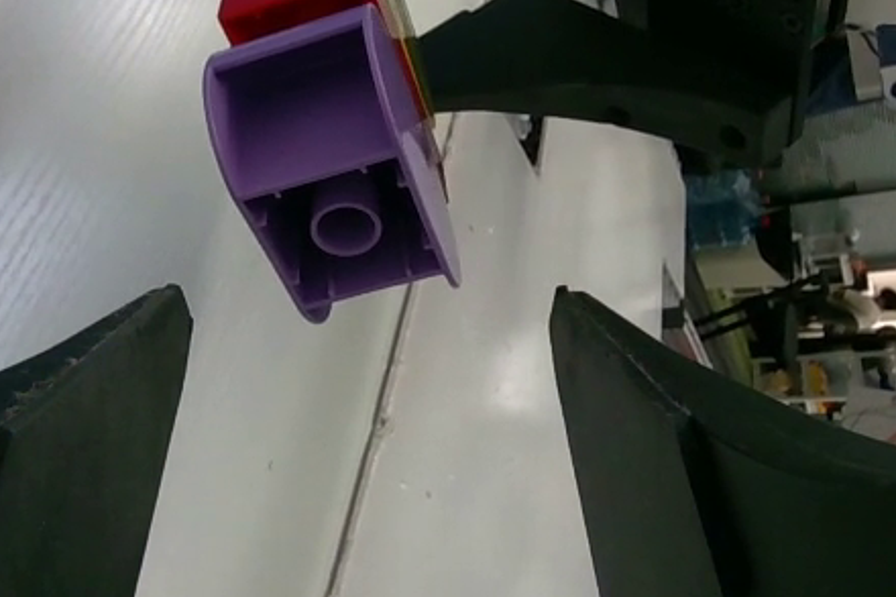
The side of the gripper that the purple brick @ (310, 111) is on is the left.
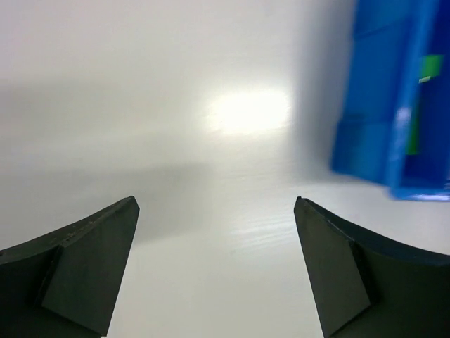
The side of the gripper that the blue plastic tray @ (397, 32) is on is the right.
